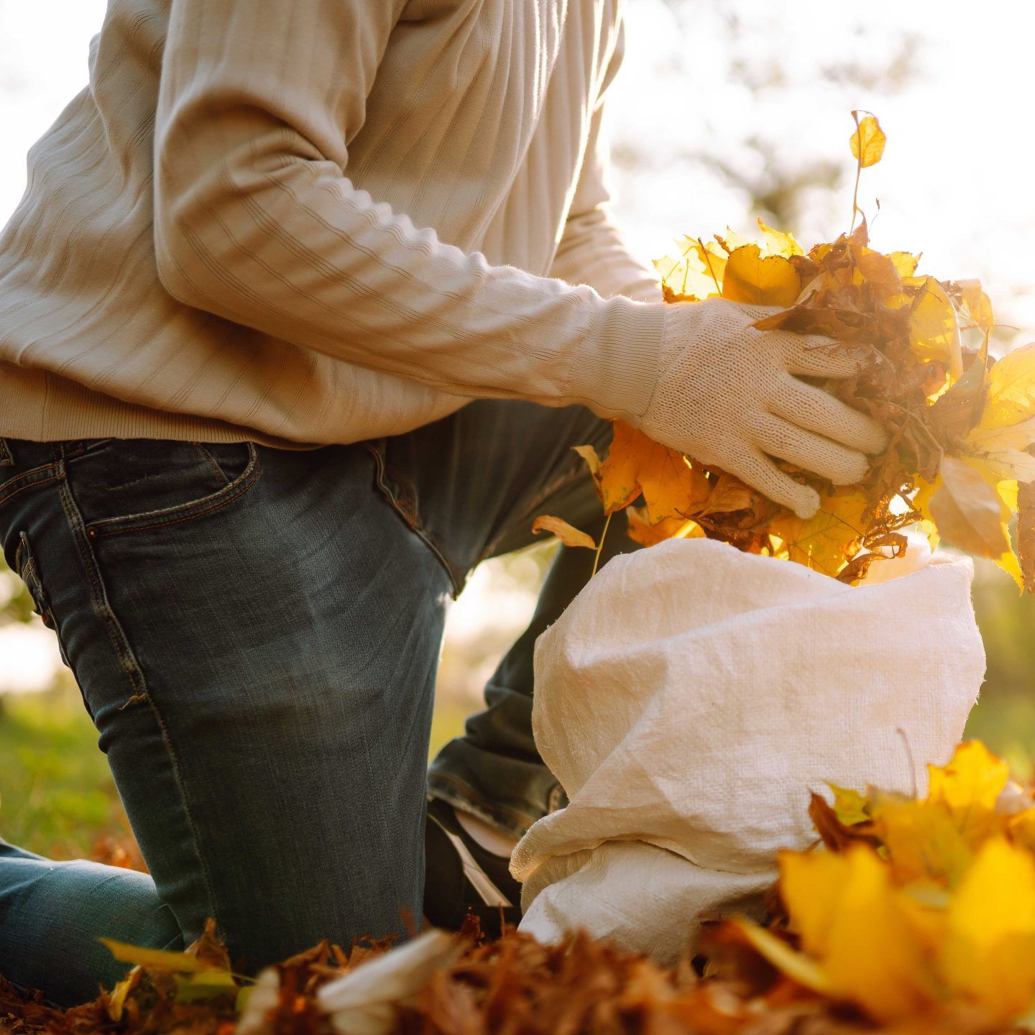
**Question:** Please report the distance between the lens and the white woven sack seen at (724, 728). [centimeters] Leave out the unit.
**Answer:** 86.6

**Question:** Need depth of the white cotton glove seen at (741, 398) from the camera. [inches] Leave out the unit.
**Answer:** 36.3

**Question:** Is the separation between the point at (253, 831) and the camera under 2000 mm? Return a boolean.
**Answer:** True

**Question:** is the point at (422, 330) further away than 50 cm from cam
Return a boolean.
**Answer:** True

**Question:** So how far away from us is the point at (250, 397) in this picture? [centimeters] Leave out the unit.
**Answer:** 100.5

